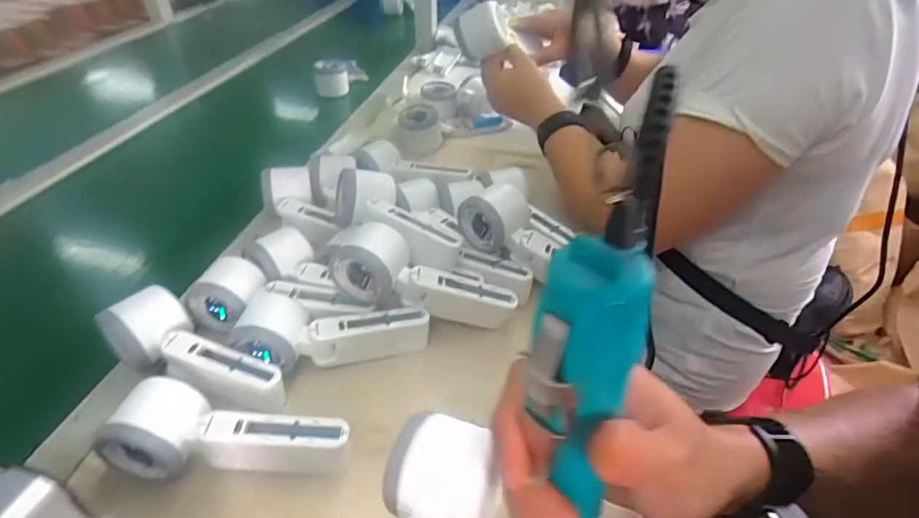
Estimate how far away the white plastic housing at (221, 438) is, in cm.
36.4
